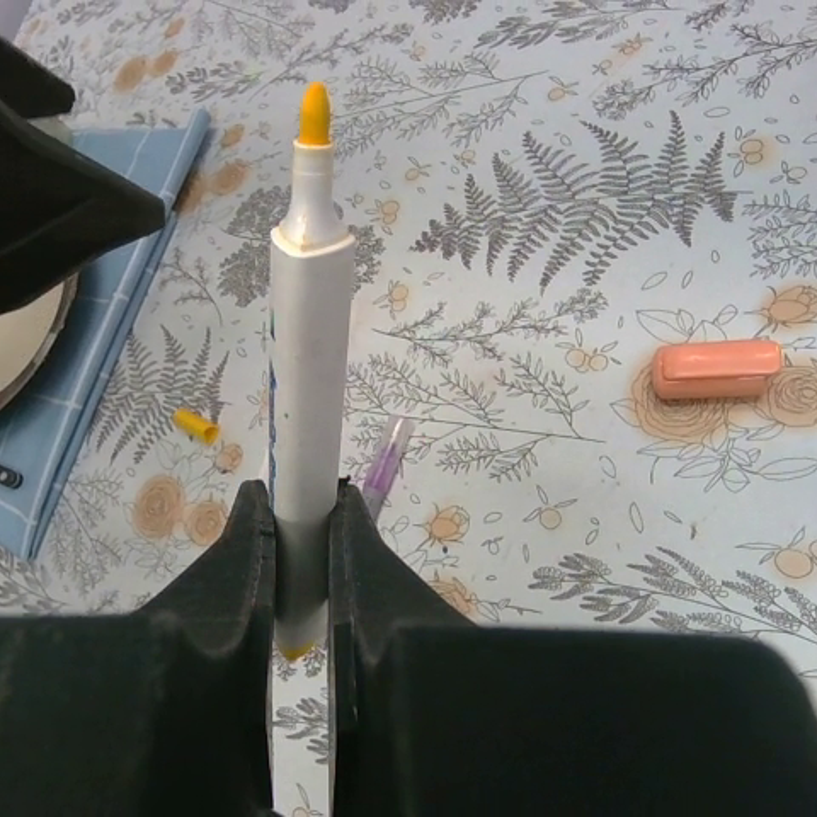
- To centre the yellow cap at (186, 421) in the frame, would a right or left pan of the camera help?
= left
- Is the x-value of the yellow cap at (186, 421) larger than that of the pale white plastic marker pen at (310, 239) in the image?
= no
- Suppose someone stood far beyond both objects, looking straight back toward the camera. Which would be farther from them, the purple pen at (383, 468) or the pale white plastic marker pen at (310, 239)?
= the pale white plastic marker pen
